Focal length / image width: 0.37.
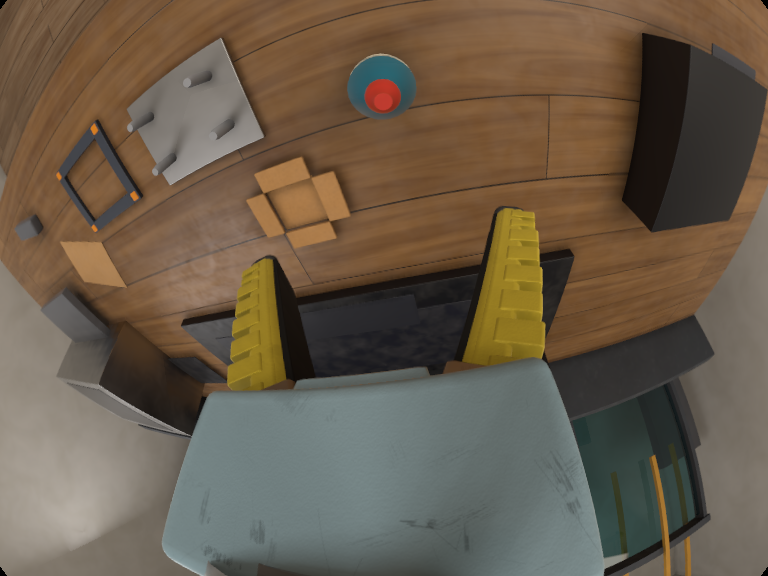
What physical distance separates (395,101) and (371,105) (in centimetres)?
1.7

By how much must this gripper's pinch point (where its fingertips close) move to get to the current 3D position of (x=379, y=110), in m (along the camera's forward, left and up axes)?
(0.036, 0.004, 0.108)

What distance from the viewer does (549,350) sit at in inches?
31.82

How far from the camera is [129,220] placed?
405 mm

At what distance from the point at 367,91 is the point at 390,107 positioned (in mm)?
21

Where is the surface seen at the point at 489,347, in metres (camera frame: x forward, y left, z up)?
(0.065, -0.025, -0.014)

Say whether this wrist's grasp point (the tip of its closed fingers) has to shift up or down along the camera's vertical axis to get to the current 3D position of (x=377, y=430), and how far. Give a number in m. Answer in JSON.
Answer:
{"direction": "down", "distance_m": 0.041}

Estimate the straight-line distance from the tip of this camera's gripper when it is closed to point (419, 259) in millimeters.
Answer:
382

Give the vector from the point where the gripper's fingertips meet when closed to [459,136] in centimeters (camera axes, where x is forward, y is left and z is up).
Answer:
(20.4, -10.3, 19.0)

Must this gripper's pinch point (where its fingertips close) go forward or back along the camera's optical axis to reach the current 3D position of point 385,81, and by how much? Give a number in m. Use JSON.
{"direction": "forward", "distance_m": 0.024}

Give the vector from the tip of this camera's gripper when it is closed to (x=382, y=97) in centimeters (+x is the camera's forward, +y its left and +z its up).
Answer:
(1.8, 0.1, 10.7)

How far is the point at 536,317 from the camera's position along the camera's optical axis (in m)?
0.069

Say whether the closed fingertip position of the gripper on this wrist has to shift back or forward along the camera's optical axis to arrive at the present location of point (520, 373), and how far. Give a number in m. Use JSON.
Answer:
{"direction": "back", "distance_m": 0.094}

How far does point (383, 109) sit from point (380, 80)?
0.089ft

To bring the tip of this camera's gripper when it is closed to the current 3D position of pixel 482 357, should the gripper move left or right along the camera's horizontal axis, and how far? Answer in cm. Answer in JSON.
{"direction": "right", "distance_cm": 2.3}

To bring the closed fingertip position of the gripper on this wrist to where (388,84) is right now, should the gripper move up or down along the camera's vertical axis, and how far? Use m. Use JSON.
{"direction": "up", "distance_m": 0.123}

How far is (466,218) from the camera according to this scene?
44.7 cm

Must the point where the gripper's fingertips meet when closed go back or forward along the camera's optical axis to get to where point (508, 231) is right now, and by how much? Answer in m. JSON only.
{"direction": "back", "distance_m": 0.038}

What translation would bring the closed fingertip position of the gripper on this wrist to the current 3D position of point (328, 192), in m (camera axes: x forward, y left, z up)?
(0.255, 0.081, 0.122)

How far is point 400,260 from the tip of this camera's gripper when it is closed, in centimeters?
37.8
